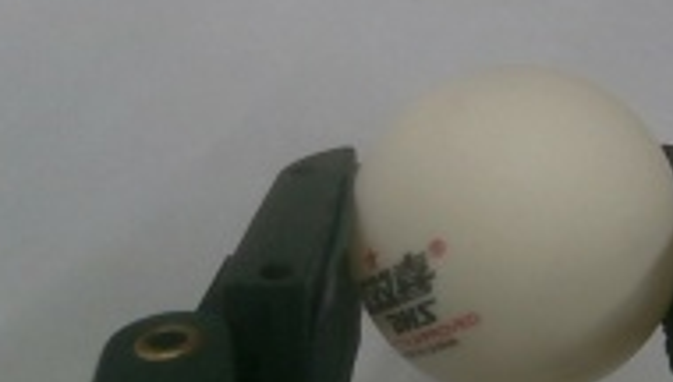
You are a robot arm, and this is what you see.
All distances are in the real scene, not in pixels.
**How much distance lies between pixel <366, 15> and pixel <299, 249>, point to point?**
around 14 cm

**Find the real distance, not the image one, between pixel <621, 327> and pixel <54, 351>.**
around 11 cm

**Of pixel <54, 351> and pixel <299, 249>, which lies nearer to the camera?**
pixel <299, 249>

